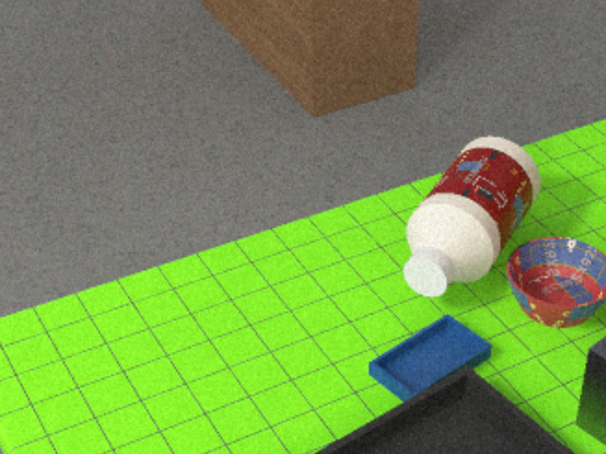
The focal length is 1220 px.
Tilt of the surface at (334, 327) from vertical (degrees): 90 degrees
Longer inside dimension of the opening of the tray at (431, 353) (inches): 2.5 in
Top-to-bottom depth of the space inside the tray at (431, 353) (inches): 0.3 in
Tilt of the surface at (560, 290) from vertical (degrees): 90 degrees
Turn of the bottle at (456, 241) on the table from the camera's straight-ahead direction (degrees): 30 degrees
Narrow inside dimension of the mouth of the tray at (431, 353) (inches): 1.3 in
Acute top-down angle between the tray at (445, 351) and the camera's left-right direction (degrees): 40 degrees
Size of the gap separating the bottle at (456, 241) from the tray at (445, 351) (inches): 0.5 in
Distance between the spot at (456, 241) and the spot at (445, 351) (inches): 2.7 in
